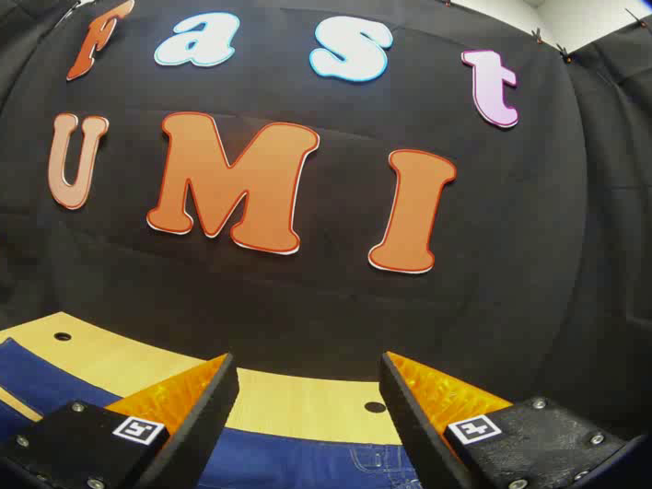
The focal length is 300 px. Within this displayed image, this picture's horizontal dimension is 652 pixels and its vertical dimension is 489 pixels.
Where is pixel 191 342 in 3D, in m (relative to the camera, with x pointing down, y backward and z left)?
(0.328, -0.740, 0.382)

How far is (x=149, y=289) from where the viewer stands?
698 millimetres

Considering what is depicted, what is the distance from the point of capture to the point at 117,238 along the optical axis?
0.664 meters

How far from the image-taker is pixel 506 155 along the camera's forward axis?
0.668 m

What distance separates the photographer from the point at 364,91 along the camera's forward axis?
24.67 inches

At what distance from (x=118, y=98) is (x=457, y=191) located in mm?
985

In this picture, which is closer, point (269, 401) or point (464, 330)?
point (269, 401)

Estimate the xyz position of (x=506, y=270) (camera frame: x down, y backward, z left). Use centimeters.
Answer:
(9.1, -72.7, -52.4)

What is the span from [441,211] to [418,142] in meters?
0.201

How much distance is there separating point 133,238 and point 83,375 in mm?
458

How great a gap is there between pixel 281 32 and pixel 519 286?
3.494 ft

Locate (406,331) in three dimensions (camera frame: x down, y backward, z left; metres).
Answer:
(0.273, -0.753, -0.224)

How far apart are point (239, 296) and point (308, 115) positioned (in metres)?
0.535

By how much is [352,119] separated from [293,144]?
0.159m

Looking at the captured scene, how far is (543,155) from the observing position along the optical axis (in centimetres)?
66.7

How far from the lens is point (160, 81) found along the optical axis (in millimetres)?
586

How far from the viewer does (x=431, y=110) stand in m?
0.639

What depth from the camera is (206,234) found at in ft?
2.206

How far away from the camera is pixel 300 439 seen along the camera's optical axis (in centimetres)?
46.1
